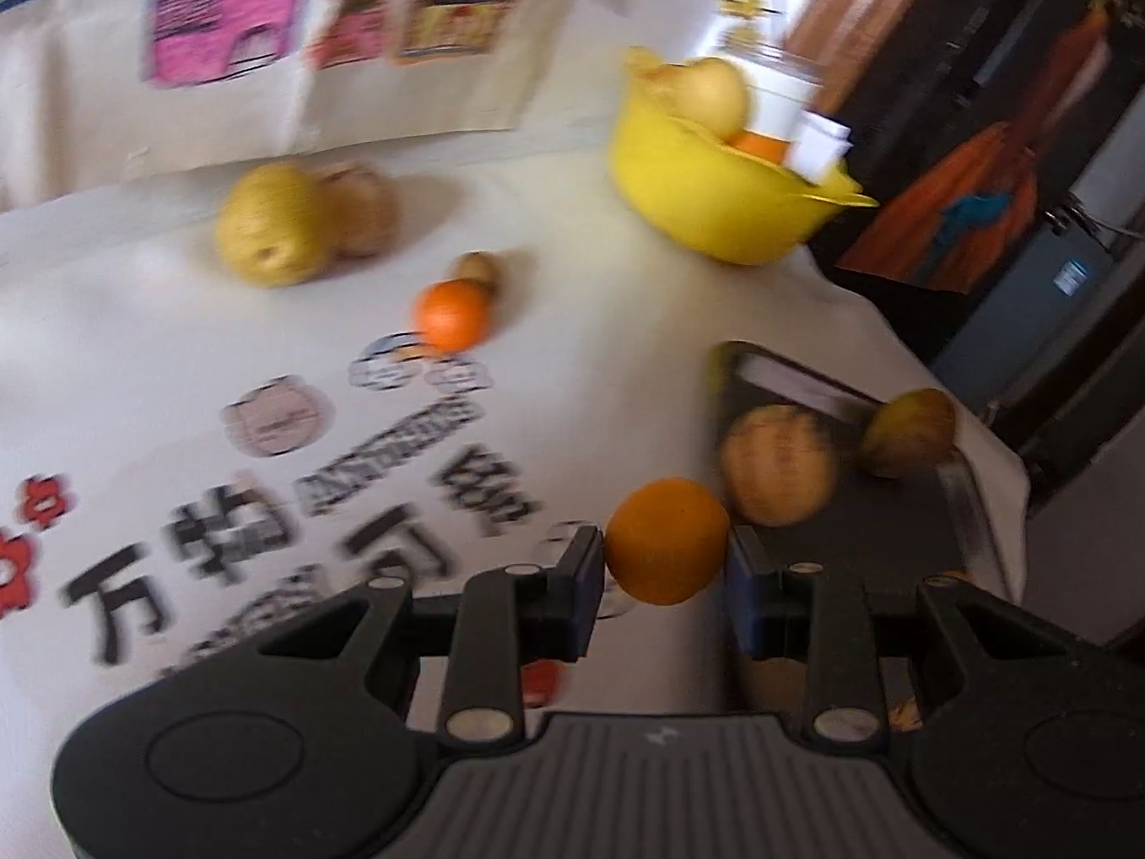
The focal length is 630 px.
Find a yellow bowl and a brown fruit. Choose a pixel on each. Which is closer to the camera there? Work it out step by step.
Yellow bowl: at (721, 201), depth ≈ 40.9 cm
Brown fruit: at (776, 456), depth ≈ 26.9 cm
Depths: 26.9 < 40.9
Closer: brown fruit
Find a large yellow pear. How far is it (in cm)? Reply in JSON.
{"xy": [275, 239], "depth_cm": 20.9}
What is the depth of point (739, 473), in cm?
27.8
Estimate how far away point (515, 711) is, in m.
0.063
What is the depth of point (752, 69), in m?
0.380
